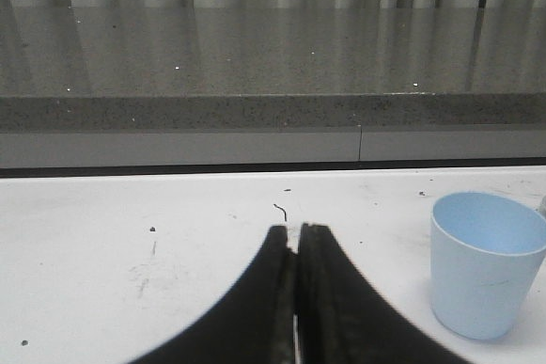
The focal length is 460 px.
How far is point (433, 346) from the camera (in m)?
0.068
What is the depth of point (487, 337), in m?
0.324
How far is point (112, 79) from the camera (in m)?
0.560
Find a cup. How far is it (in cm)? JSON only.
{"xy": [488, 264], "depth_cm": 28.3}
